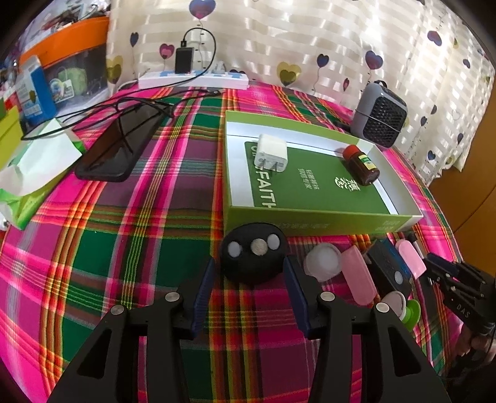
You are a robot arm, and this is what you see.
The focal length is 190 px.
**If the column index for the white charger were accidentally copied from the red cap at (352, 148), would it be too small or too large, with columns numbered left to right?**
too large

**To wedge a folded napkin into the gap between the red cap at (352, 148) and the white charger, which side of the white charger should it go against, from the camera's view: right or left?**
right

